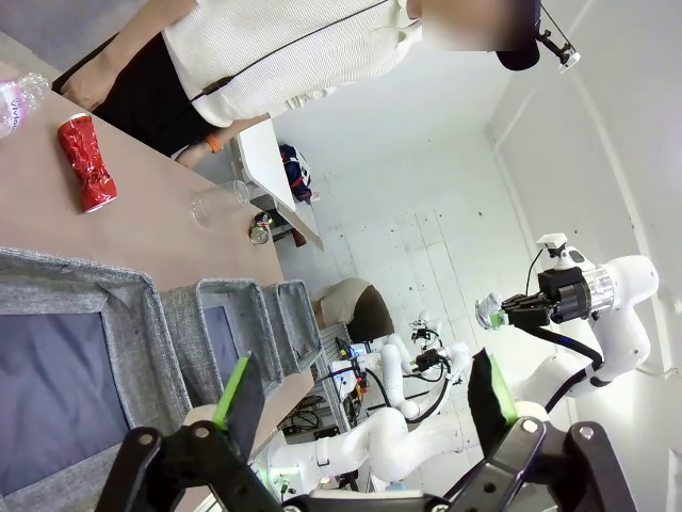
depth order the surface at (629,186) vs the surface at (429,230) - farther ... surface at (429,230)
lens-to-surface at (507,242) distance (metres) ... 3.54
depth order the surface at (308,157) vs the surface at (653,114) - farther ... surface at (308,157)
the surface at (477,180) observed depth (metres) ... 3.61
